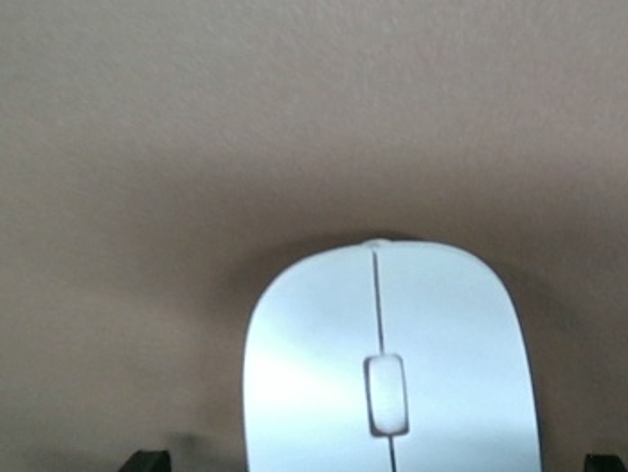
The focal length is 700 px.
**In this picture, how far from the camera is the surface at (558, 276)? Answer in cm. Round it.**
15

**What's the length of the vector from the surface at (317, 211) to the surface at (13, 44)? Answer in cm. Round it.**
7

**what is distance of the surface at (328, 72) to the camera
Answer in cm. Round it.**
15

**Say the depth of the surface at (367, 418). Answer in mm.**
147

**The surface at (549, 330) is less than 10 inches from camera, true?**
yes

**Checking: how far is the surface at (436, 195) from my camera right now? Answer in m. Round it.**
0.15

